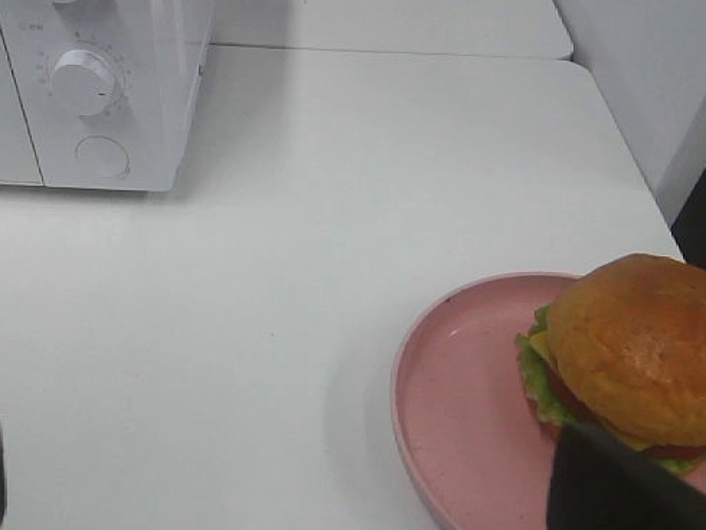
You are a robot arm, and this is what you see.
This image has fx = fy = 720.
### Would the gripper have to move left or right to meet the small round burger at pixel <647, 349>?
right

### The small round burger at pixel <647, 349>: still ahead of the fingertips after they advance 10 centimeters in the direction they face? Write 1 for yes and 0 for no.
1

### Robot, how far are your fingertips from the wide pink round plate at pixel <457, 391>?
about 0.297 meters

